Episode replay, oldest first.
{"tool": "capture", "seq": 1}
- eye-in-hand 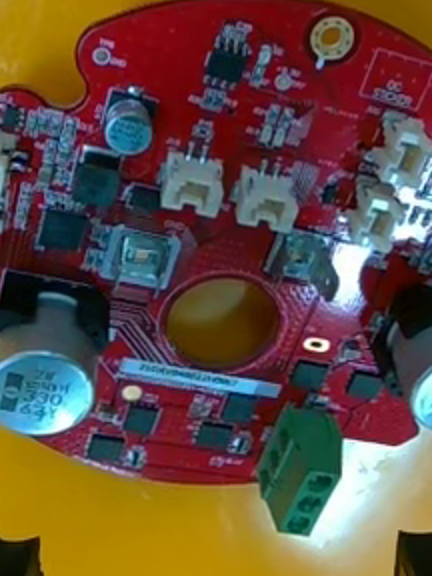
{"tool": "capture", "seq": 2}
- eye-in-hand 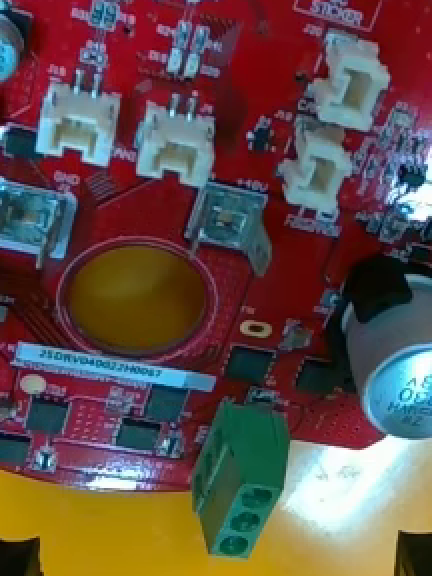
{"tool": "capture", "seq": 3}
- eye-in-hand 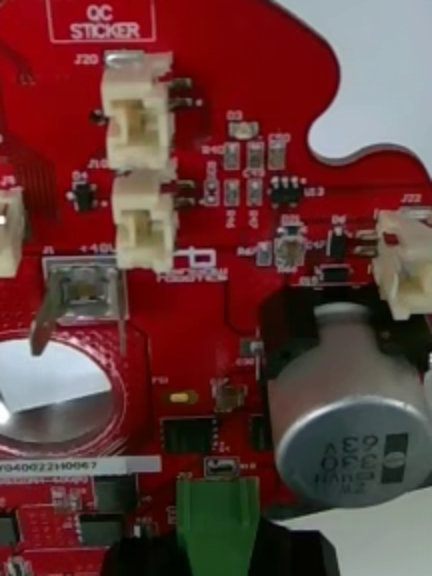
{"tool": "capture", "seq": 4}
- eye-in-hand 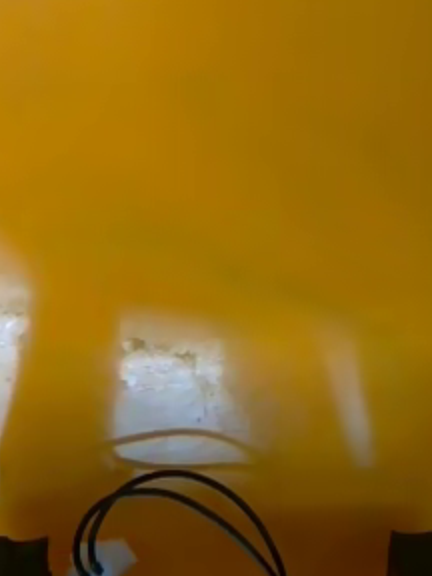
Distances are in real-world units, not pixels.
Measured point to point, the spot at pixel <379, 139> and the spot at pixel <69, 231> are 3 centimetres apart.
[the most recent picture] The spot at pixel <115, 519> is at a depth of 11 centimetres.
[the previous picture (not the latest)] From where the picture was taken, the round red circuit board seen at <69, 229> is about 9 centimetres away.
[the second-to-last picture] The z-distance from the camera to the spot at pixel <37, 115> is 9 centimetres.
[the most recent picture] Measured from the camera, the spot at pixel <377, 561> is 11 centimetres away.
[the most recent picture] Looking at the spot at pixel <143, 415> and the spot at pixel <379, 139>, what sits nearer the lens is the spot at pixel <379, 139>.
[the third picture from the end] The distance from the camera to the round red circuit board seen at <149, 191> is 10 centimetres.
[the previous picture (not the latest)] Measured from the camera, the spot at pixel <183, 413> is 11 centimetres away.
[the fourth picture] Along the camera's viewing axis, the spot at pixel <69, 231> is 8 centimetres out.
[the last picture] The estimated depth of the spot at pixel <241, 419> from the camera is 10 centimetres.
